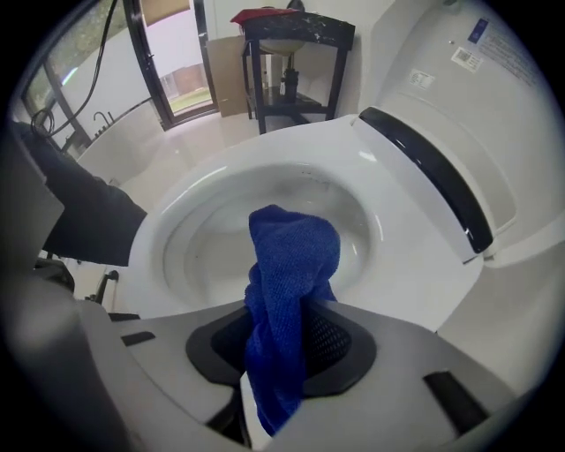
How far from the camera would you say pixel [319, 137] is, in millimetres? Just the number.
211
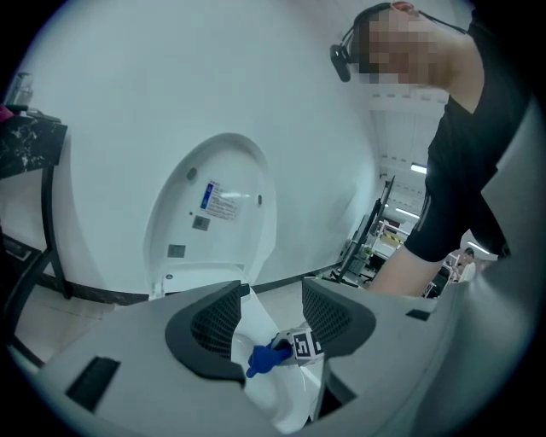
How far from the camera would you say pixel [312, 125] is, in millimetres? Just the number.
719
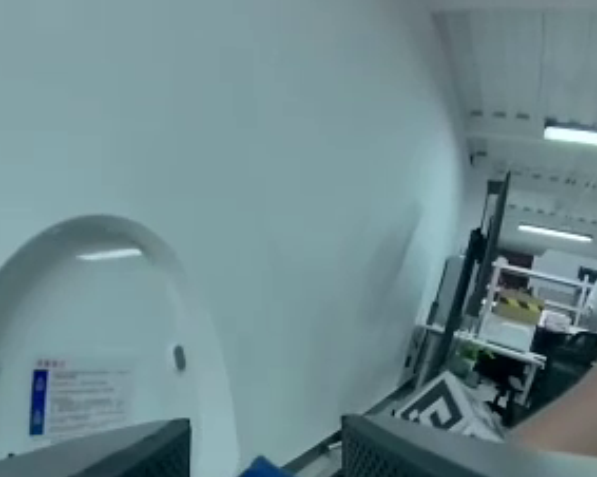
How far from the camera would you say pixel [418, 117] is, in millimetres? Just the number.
1570
